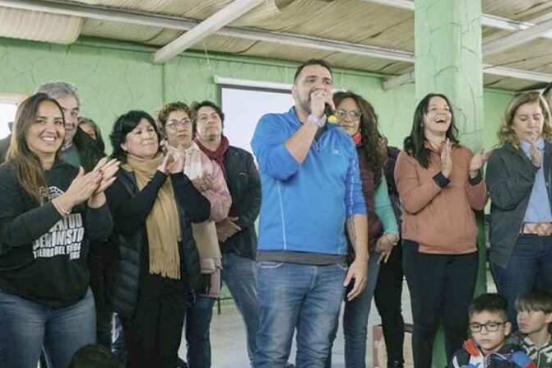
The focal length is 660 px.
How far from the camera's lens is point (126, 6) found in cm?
573

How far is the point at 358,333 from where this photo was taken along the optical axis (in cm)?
319

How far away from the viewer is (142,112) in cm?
266

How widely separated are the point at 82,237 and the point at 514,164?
194 centimetres

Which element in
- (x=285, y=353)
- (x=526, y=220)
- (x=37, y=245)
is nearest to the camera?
(x=37, y=245)

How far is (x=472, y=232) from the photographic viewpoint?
3.04 m

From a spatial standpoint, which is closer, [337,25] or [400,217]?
[400,217]

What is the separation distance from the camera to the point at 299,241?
2.47 metres

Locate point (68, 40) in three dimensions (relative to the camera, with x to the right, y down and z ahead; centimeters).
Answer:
(-185, -128, 589)

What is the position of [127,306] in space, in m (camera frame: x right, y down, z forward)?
(-0.56, 0.46, 2.46)

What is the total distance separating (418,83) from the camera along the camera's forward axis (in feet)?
11.5

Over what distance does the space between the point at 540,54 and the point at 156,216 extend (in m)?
7.07

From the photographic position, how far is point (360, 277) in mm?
2569

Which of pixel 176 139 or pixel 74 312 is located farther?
pixel 176 139

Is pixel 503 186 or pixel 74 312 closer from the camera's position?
pixel 74 312

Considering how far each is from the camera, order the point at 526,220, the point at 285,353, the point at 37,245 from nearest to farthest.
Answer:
1. the point at 37,245
2. the point at 285,353
3. the point at 526,220

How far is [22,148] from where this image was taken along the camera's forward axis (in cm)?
217

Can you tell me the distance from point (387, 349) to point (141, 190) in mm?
1644

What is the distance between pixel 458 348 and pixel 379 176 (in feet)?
2.87

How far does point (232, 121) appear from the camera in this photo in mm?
7164

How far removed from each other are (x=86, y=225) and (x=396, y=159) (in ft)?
5.76

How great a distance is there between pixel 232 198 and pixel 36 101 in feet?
4.58

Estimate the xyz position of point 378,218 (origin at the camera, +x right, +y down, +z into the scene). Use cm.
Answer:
(49, 17, 322)
